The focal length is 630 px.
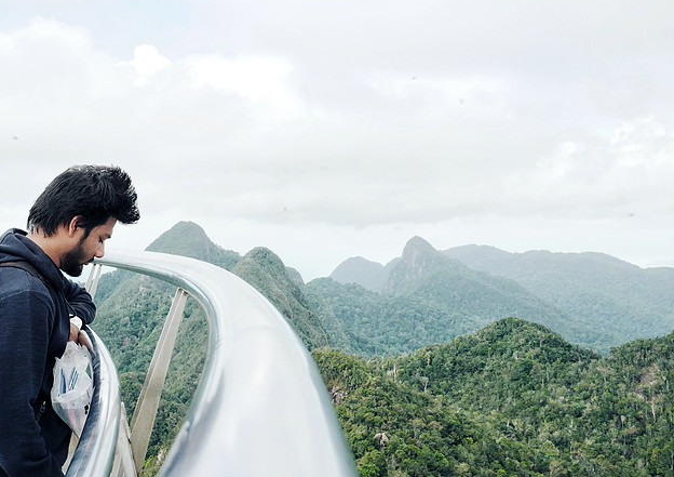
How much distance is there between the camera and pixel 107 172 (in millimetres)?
1683

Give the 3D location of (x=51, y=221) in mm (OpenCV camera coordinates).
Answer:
(-709, -43, 1598)

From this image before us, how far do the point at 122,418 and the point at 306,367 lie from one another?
29.8 inches

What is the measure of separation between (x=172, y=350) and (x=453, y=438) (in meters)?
47.3

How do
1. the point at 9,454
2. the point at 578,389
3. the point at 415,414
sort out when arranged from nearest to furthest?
the point at 9,454 → the point at 415,414 → the point at 578,389

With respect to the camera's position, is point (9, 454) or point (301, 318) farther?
point (301, 318)

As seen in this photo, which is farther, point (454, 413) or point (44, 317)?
point (454, 413)

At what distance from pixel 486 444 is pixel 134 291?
48106 mm

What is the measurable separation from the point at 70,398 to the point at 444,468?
44.3 meters

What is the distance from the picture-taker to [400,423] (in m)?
43.9

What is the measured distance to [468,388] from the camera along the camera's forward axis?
65783mm

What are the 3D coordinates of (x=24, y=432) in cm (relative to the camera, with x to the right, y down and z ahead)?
(-65, 40, 134)

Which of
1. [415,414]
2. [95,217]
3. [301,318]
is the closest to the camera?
[95,217]

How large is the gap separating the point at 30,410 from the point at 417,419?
4586cm

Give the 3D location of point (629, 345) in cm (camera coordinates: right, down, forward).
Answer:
(3003, 1101, 6307)

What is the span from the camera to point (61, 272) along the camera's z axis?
157 centimetres

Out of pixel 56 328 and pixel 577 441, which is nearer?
pixel 56 328

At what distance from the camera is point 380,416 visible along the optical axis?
43626mm

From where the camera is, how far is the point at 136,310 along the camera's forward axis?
92.6 inches

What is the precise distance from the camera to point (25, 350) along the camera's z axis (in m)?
1.34

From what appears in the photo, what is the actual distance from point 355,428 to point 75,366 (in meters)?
40.9

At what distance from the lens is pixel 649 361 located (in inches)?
2358

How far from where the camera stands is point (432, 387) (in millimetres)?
67590
